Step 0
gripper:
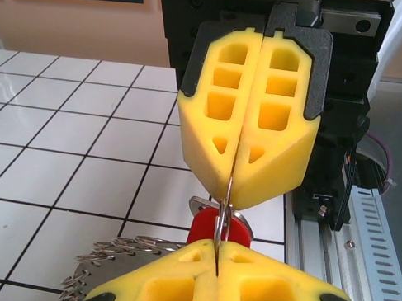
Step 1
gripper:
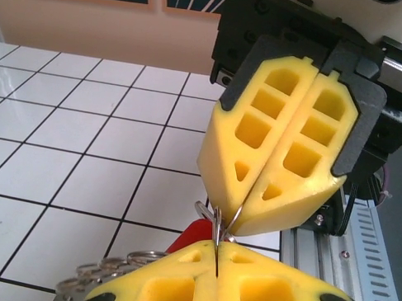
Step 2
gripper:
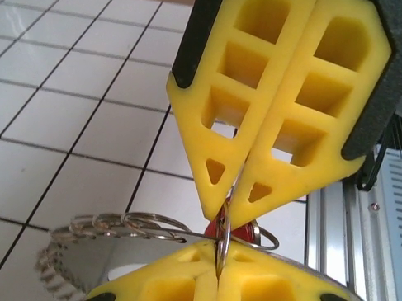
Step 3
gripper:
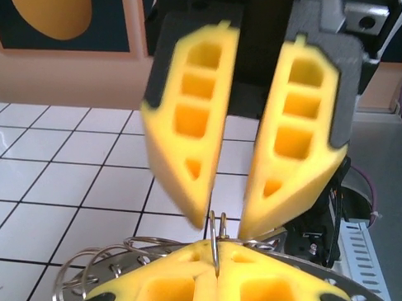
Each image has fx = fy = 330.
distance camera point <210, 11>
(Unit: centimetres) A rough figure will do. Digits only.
11

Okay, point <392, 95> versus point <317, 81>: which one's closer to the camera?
point <317, 81>

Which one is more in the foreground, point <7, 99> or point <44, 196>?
point <44, 196>

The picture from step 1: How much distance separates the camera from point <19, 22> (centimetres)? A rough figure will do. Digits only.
78

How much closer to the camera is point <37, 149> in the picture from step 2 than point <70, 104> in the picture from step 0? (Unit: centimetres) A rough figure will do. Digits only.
18

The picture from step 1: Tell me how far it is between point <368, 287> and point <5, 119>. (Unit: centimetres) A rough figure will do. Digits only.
58

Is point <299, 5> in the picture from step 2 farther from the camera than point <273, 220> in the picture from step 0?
nope

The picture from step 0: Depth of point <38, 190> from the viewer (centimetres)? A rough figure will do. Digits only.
45

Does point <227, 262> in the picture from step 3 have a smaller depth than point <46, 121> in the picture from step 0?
yep

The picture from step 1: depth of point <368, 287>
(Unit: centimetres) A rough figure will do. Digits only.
37

